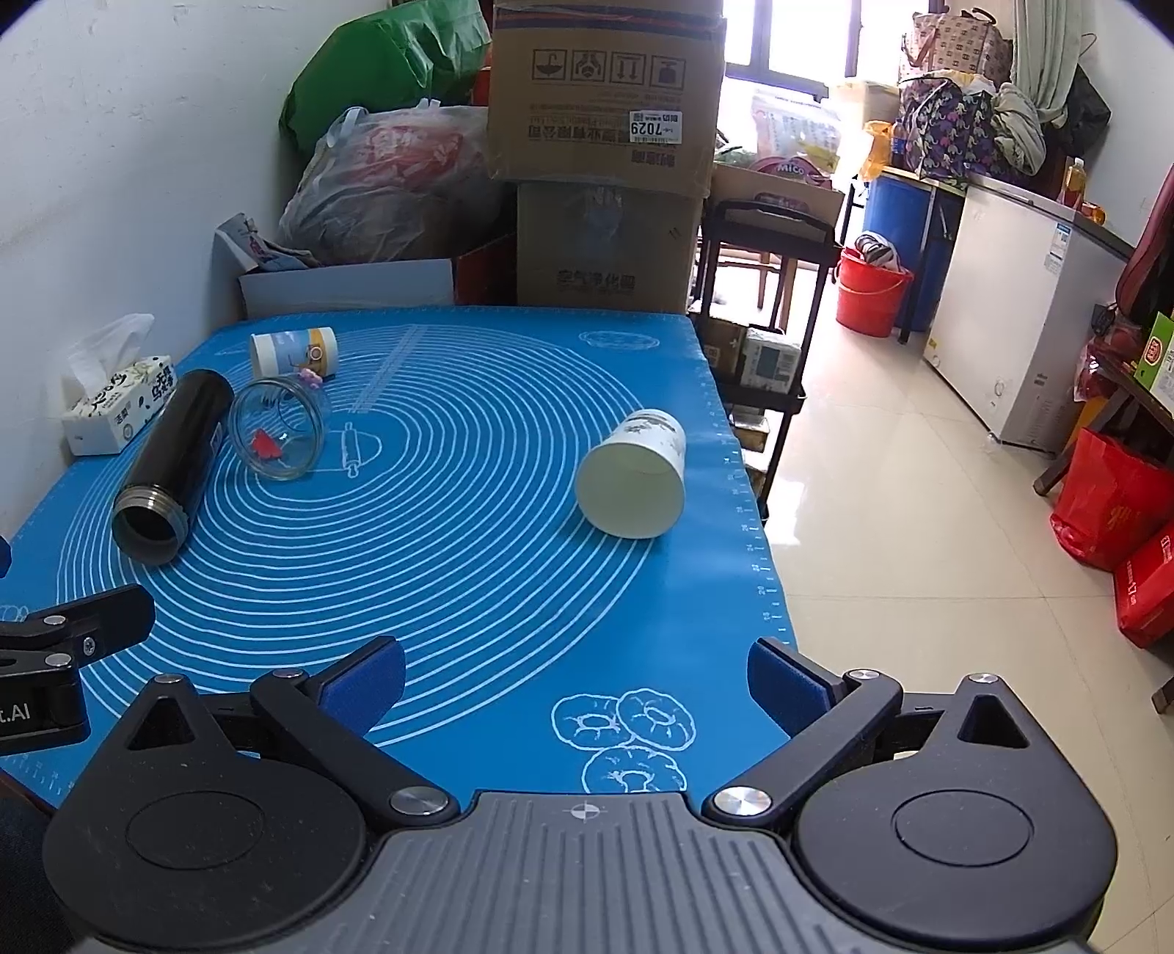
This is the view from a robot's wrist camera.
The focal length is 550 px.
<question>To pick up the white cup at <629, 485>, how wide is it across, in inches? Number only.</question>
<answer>2.6</answer>
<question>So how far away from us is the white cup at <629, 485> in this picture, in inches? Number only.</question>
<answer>13.1</answer>
